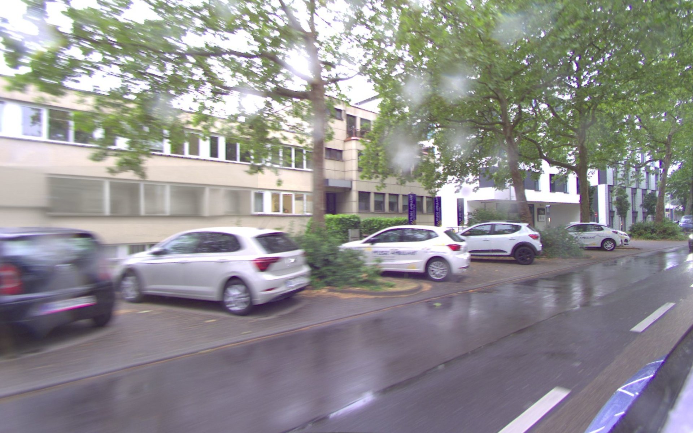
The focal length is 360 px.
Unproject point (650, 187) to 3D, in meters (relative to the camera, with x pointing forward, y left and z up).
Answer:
(57.21, -49.28, 3.82)

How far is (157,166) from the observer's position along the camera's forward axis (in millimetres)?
17305

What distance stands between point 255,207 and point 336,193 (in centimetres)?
698

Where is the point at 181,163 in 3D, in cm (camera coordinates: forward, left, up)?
(1804, 807, 237)

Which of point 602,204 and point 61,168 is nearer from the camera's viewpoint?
point 61,168

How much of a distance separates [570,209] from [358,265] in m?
49.3

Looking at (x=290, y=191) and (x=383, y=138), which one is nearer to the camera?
(x=383, y=138)

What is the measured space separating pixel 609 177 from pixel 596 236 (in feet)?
128

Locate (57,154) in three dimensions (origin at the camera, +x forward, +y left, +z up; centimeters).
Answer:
(1479, 1171, 229)

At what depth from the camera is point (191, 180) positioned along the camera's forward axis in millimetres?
18343

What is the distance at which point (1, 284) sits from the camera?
419cm

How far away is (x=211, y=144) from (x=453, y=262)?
60.5ft

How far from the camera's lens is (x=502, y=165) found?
89.6ft

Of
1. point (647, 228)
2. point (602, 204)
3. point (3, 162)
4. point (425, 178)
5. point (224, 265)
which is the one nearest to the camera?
point (224, 265)

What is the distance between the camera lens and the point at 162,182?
17.5 metres

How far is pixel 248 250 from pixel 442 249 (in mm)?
5363

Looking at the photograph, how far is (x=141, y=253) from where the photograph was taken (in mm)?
7001

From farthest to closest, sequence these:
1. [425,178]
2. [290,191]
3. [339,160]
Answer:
[339,160], [290,191], [425,178]

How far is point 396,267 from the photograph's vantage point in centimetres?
994

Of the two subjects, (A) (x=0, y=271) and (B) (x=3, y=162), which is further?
(B) (x=3, y=162)

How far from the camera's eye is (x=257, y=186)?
2085 centimetres

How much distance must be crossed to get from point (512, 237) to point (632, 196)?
54814 millimetres

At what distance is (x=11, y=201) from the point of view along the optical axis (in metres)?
13.9
